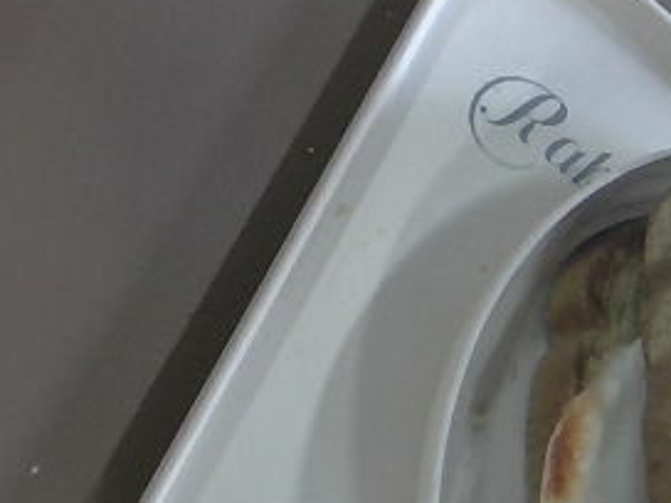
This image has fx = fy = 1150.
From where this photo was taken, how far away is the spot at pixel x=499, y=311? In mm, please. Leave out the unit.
299
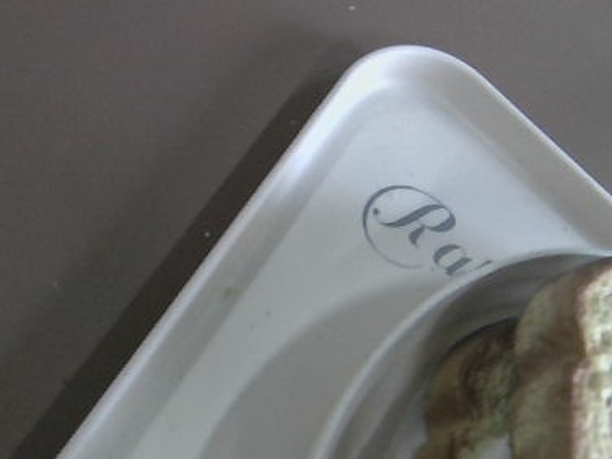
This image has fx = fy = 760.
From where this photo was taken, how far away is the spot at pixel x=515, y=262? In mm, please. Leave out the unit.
202
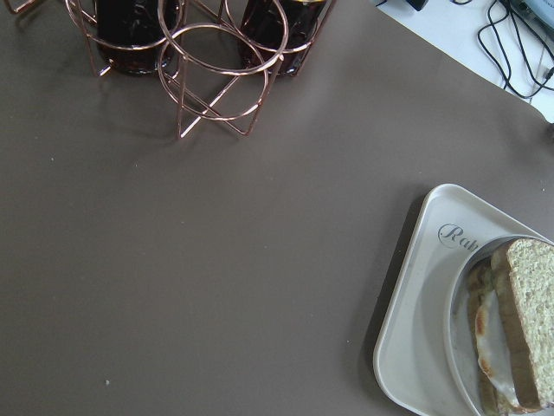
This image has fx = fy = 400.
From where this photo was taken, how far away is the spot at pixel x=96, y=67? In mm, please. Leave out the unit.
356
